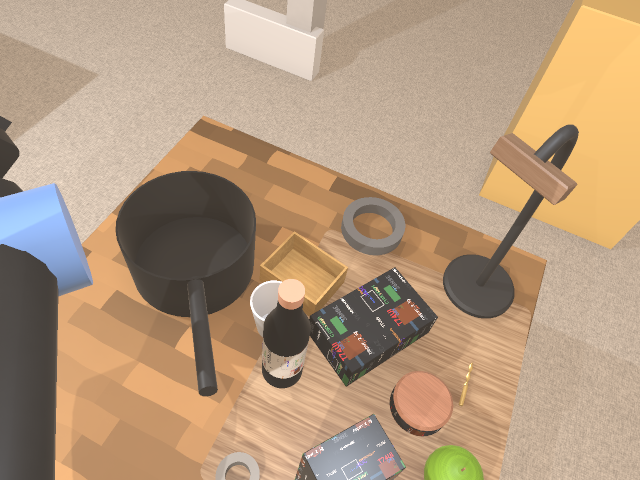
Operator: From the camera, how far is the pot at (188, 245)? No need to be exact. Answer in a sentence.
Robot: From the lens, the pot at (188, 245) is about 0.88 metres away.
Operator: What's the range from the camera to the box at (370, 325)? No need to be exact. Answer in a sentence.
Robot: The image puts the box at (370, 325) at a depth of 0.77 metres.
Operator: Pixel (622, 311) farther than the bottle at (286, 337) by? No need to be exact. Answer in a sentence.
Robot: Seen from the camera, pixel (622, 311) lies further off than the bottle at (286, 337) by about 1.18 metres.
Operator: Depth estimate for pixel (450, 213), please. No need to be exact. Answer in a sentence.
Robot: The camera sees pixel (450, 213) at a depth of 1.99 metres.
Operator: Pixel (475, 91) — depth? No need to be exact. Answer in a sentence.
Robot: Along the camera's viewing axis, pixel (475, 91) is 2.44 metres out.
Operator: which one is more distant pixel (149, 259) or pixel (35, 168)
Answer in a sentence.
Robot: Out of pixel (149, 259) and pixel (35, 168), the one further from the camera is pixel (35, 168).
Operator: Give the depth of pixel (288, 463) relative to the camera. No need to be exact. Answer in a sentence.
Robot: Pixel (288, 463) sits 0.70 metres from the camera.
